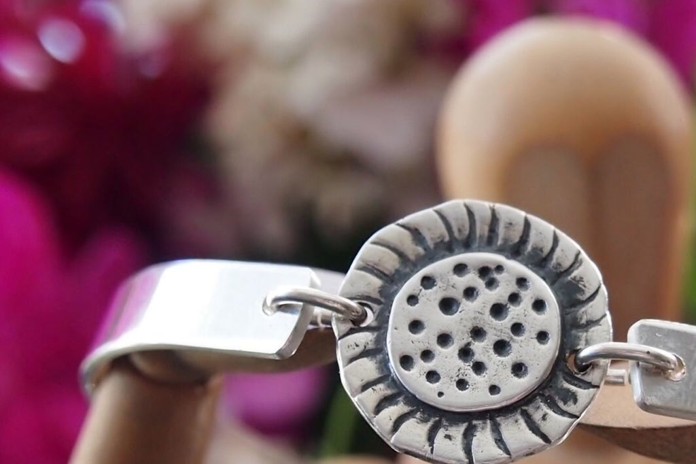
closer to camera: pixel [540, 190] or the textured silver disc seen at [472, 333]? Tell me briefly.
The textured silver disc seen at [472, 333].
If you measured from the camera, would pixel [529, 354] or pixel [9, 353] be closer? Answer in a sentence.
Pixel [529, 354] is closer to the camera.
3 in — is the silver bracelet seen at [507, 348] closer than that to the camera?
no
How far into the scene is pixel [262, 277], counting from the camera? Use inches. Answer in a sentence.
It's 5.6 in away.
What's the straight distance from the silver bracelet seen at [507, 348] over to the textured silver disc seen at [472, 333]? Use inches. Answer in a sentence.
That's roughly 0.1 in.
